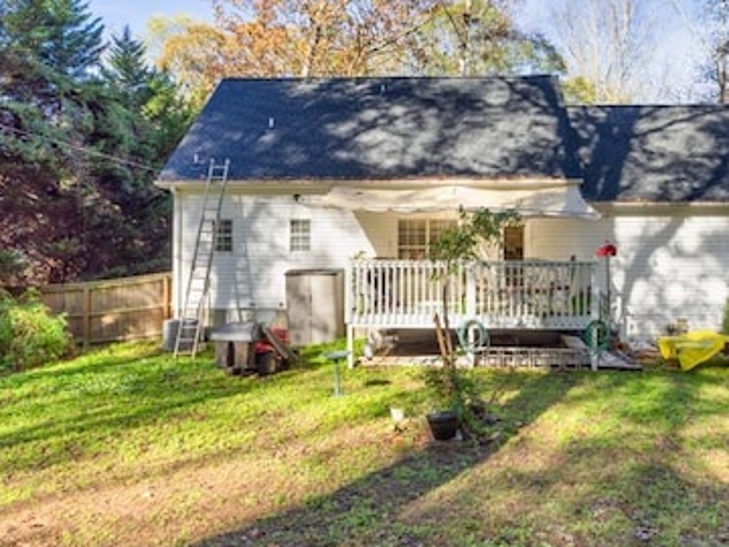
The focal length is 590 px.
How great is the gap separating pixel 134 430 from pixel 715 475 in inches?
239

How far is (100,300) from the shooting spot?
13.2 metres

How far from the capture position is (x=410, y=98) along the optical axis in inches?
586

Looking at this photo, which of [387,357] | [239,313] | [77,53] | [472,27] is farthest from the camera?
[472,27]

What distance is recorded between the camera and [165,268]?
64.2 feet

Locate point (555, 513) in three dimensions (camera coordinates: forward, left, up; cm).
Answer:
(415, -144, -181)

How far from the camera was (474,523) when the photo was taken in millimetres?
4082

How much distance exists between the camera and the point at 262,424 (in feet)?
23.1

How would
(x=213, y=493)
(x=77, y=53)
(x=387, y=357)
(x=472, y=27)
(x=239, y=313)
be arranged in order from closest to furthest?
(x=213, y=493) → (x=387, y=357) → (x=239, y=313) → (x=77, y=53) → (x=472, y=27)

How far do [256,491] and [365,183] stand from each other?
845cm

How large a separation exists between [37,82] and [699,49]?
2080cm

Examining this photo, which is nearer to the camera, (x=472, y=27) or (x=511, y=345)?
(x=511, y=345)

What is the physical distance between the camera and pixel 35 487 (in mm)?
5487

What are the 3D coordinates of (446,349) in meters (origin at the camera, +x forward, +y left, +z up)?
(6.39, -0.93, -0.84)

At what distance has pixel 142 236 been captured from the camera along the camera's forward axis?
61.7 feet

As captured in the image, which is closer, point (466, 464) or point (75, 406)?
point (466, 464)

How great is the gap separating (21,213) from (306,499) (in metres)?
14.3

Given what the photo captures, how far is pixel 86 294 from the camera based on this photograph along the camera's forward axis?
42.7 feet

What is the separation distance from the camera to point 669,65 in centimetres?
2258

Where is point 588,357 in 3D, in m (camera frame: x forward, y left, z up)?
(9.48, -3.84, -1.44)

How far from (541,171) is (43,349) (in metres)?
9.71

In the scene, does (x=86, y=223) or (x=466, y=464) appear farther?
(x=86, y=223)

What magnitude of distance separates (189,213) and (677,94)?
19185 mm
